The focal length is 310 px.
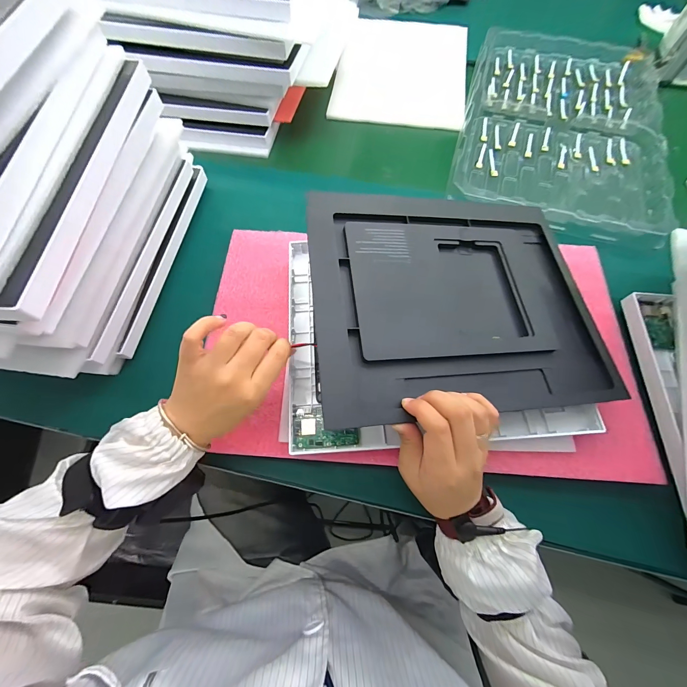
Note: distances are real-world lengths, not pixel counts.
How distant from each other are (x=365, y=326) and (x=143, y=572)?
1032mm

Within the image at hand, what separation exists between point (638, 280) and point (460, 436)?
1.388 ft

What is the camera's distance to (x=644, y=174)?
19.03 inches

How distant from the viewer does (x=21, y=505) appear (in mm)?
247

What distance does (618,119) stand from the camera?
533 millimetres

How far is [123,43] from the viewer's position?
0.381 metres

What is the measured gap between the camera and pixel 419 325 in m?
0.297

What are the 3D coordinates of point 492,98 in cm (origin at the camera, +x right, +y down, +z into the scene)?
(27.2, -44.9, 56.8)

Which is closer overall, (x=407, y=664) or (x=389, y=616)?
(x=407, y=664)

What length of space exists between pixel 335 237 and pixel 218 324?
0.470ft

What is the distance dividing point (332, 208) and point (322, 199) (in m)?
0.014

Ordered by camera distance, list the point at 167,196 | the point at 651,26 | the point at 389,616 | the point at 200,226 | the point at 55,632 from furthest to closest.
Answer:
the point at 651,26 > the point at 200,226 > the point at 167,196 > the point at 389,616 > the point at 55,632

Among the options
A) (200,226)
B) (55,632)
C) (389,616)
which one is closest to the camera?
(55,632)

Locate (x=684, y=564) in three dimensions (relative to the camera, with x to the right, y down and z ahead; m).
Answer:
(0.370, 0.240, 0.337)

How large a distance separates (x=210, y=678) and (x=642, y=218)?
72.1 cm

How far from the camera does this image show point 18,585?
225 millimetres

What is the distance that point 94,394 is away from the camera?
0.375m

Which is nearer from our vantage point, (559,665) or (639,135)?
(559,665)

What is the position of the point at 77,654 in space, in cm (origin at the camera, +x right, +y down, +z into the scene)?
(-20.4, 23.8, 23.8)

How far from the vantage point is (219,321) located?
0.829ft

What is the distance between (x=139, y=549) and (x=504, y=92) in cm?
139.4

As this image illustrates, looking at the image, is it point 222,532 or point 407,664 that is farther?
point 222,532

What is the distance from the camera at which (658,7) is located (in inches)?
26.67
